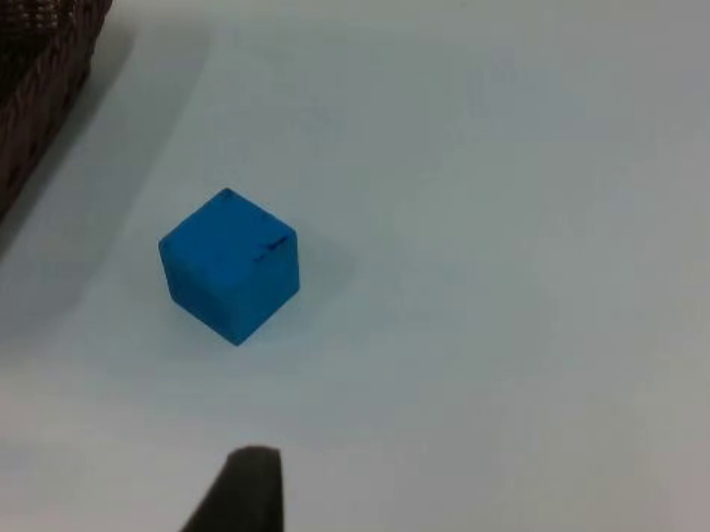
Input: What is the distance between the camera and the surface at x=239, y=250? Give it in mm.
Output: 441 mm
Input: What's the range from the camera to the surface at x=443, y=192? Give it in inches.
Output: 21.2 in
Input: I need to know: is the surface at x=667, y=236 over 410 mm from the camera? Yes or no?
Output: yes
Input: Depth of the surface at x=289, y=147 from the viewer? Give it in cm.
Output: 56.2 cm
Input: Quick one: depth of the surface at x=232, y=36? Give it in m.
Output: 0.633 m
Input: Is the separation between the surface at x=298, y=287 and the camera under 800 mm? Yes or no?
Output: yes
